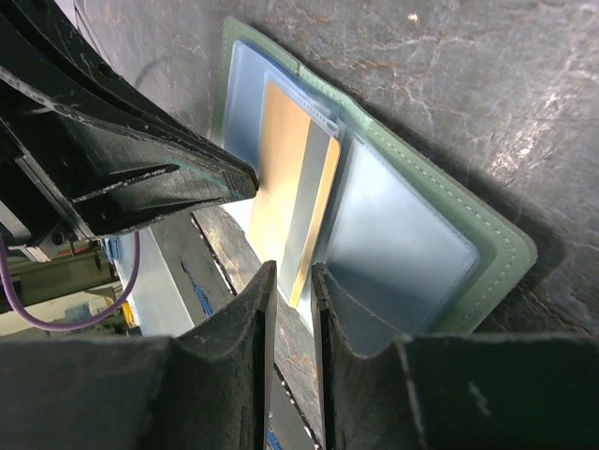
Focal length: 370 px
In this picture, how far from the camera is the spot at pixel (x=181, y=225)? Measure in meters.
0.324 meters
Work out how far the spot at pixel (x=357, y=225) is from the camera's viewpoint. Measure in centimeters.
12.8 centimeters
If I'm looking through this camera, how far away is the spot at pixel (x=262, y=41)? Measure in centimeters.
15.5 centimeters
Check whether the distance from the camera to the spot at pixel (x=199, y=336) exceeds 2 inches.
yes
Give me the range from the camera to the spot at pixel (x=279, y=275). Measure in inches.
7.0 inches
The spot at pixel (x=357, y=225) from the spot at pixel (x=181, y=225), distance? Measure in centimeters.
23.2 centimeters
